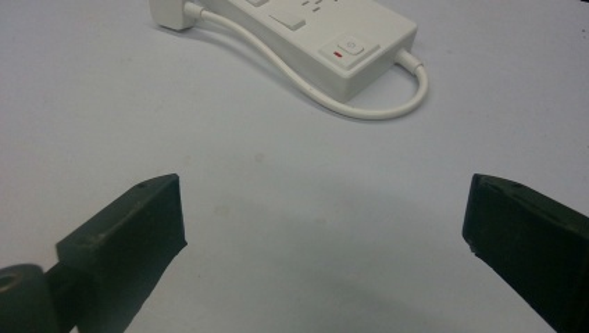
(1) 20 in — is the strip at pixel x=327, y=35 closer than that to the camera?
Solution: Yep
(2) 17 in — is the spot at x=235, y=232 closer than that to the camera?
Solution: Yep
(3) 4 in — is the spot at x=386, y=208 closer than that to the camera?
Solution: Nope
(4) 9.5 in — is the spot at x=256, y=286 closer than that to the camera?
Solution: Yep
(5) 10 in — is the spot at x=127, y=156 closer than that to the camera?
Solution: Yep
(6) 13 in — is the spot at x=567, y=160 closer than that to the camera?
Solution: Yep
